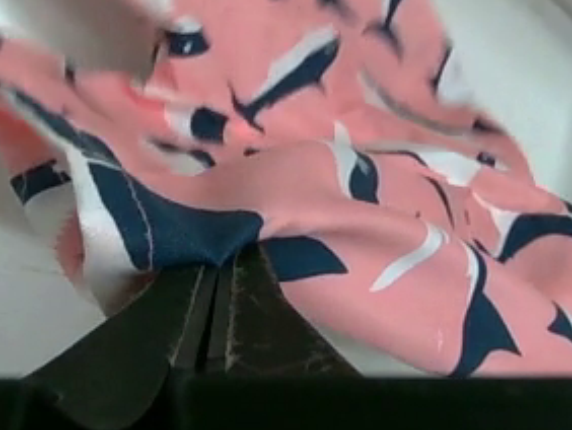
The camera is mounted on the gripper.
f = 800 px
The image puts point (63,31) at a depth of fifty-one centimetres.
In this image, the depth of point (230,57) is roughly fifty-three centimetres.
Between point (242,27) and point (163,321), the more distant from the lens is point (242,27).
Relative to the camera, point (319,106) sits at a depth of fifty-seven centimetres.
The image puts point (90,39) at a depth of fifty-two centimetres.
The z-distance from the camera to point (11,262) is fifty centimetres.
